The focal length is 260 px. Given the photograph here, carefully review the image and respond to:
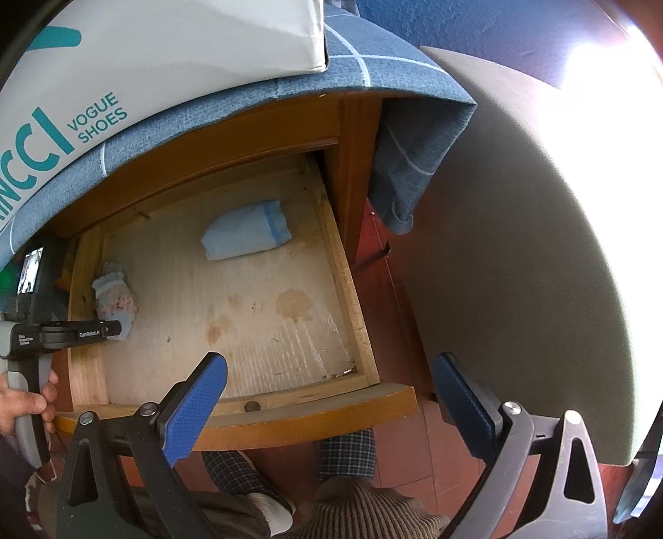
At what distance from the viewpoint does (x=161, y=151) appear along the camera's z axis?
0.125 meters

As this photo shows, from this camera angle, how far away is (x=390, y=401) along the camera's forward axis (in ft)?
0.382

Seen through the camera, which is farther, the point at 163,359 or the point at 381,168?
the point at 163,359

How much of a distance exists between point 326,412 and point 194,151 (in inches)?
6.99

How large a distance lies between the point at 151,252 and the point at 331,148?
27.4 cm

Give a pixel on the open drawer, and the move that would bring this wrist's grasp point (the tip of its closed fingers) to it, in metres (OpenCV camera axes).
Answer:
(344, 265), offset (0.010, -0.049, 0.076)

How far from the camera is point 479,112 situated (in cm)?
14.2

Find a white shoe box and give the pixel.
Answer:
[166,46]

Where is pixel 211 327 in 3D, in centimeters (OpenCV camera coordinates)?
(-12.8, 5.0, 25.3)

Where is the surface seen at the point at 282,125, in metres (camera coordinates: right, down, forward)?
(-0.031, -0.100, 0.140)

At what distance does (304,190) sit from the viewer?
0.311 metres

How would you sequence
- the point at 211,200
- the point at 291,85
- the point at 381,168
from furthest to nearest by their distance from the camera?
1. the point at 211,200
2. the point at 381,168
3. the point at 291,85

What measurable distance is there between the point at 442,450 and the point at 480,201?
0.491 meters

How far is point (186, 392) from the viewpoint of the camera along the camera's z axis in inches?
2.98

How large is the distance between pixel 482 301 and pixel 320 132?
0.201 metres

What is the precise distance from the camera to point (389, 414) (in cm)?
11.5

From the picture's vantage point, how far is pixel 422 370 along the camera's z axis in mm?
472

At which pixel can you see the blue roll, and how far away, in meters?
(247, 236), 0.252 meters

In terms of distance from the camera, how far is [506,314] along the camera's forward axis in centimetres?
17.5

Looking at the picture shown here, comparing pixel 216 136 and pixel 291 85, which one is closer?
pixel 291 85

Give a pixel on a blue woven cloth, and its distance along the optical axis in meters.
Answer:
(385,71), 0.076 meters
